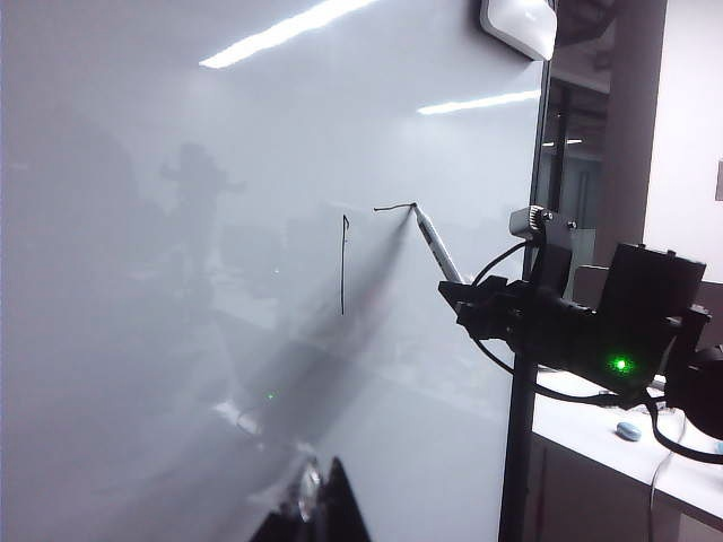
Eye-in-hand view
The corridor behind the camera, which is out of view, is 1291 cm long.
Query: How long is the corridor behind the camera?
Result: The corridor behind the camera is 1291 cm long.
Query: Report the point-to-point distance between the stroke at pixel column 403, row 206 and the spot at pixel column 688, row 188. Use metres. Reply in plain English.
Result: The segment joining the stroke at pixel column 403, row 206 and the spot at pixel column 688, row 188 has a length of 2.938 meters.
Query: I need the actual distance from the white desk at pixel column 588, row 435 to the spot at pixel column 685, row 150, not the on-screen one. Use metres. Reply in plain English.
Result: The Euclidean distance from the white desk at pixel column 588, row 435 to the spot at pixel column 685, row 150 measures 2.297 meters.
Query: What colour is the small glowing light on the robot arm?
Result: The small glowing light is green.
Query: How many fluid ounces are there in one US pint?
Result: 16 fluid ounces
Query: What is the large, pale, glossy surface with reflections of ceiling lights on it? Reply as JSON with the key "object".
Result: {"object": "whiteboard"}
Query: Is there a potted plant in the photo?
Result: No, there is no potted plant in the photo.
